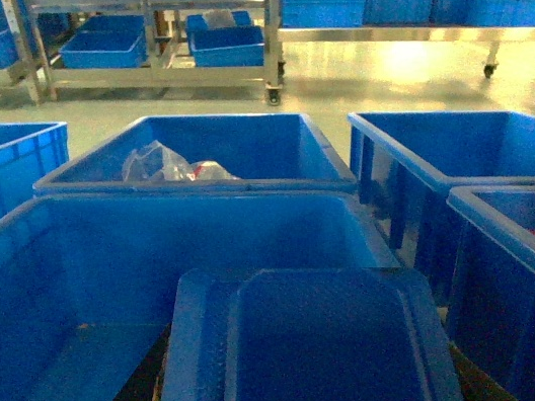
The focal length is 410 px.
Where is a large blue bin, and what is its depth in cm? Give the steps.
Pixel: (297, 366)
Edge pixels: (167, 366), (452, 366)
Span in the image = 452 - 167 = 285 px
Real span ≈ 4.7 cm
Depth = focal length · real span / span in the image = 410 · 4.7 / 285 = 6.8 cm
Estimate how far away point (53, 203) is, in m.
0.410
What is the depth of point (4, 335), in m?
0.338
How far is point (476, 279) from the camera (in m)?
0.365
